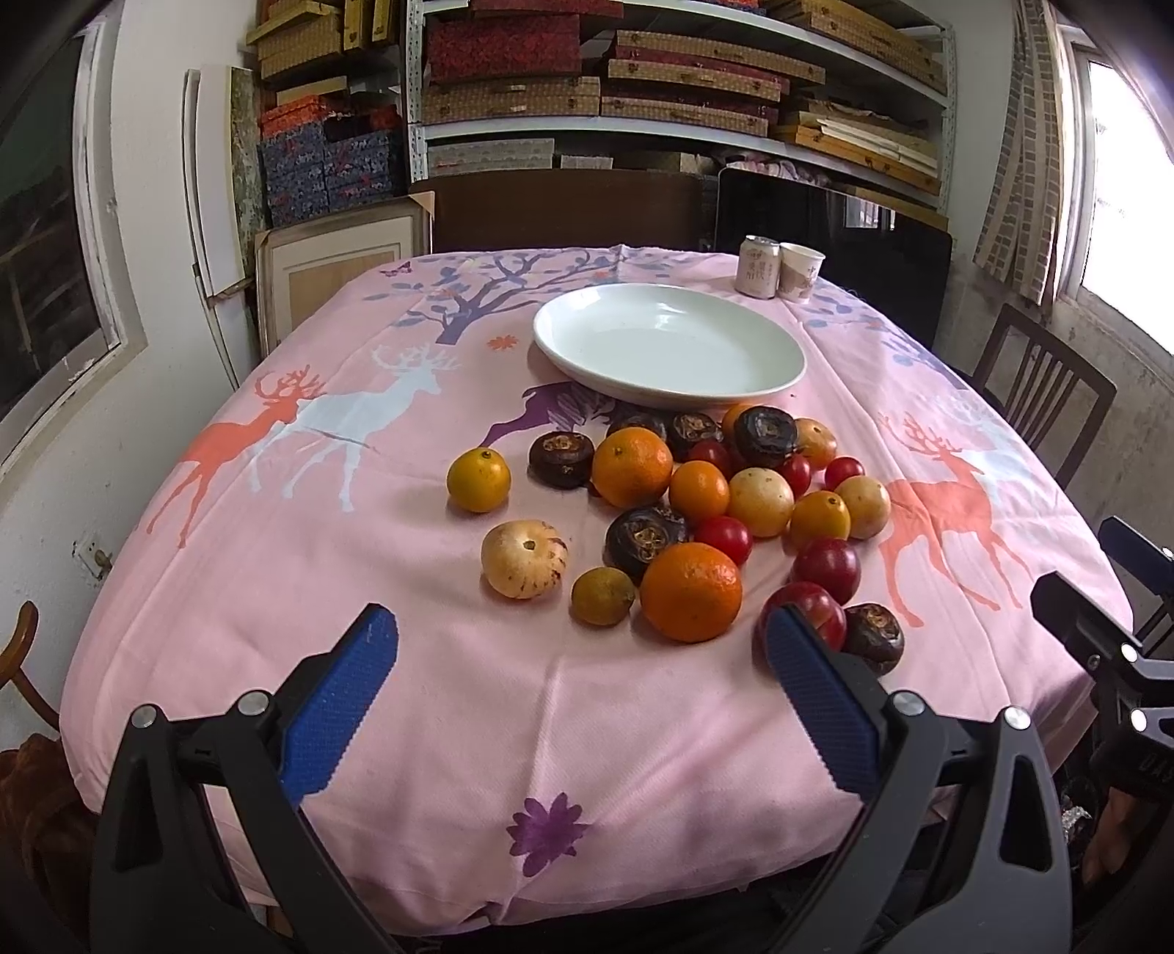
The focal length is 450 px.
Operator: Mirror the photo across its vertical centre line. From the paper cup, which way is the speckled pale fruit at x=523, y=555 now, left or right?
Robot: right
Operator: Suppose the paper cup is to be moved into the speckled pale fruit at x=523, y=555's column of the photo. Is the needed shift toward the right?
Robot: no
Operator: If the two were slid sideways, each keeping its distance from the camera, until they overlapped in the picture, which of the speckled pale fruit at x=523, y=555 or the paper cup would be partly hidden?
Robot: the paper cup
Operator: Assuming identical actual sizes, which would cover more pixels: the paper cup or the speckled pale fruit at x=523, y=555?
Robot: the speckled pale fruit
